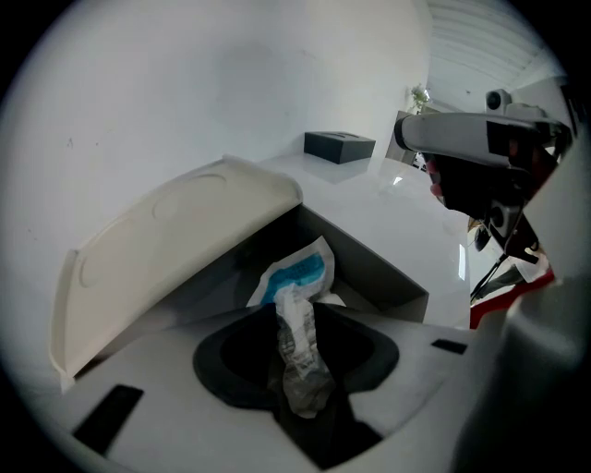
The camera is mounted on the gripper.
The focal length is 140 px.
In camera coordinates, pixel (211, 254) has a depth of 79 mm.
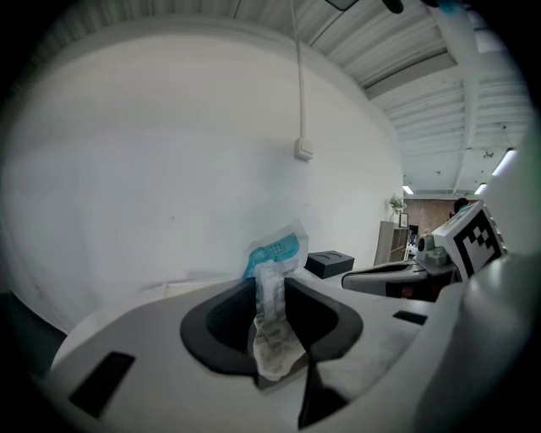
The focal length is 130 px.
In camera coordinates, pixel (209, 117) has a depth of 403 mm.
